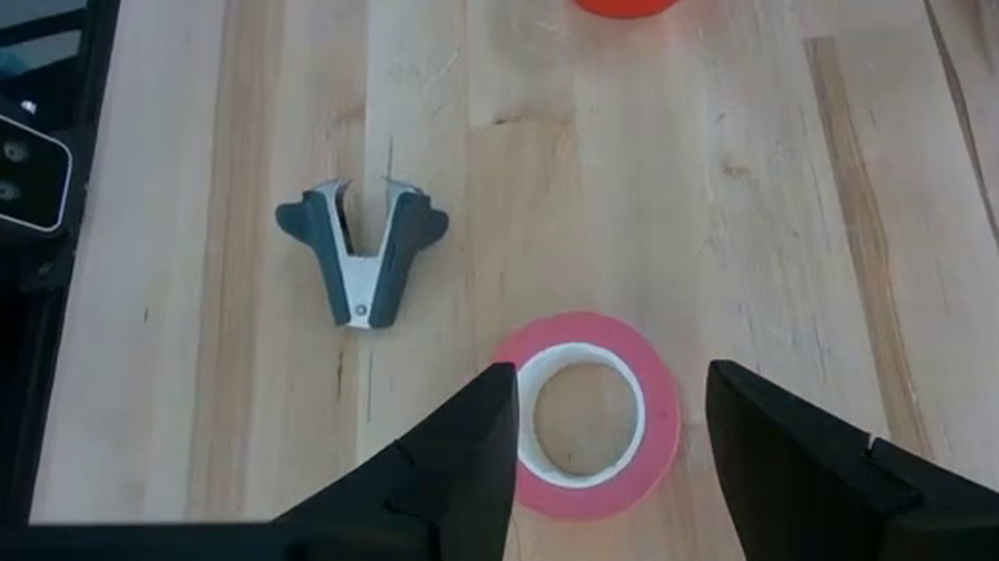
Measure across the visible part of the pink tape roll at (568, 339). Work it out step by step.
True span ≈ 6.0 cm
Opposite edges: (575, 313), (609, 514)
Span in the image = √((609 - 575)² + (514 - 313)²) = 204 px
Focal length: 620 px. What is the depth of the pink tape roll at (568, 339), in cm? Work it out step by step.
Distance from the camera = focal length × true span / span in the image = 620 × 6.0 / 204 = 18.2 cm
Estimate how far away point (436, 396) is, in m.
0.221
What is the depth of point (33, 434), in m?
0.251
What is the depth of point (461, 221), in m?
0.238
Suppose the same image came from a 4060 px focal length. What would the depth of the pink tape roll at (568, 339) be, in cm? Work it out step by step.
Distance from the camera = focal length × true span / span in the image = 4060 × 6.0 / 204 = 119.4 cm
